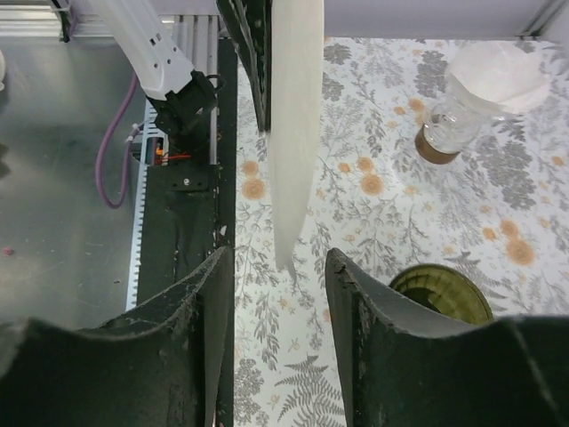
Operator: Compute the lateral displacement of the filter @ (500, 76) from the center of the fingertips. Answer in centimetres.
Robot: right: 26.3 centimetres
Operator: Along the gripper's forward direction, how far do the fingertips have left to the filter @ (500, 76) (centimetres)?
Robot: 30.1 centimetres
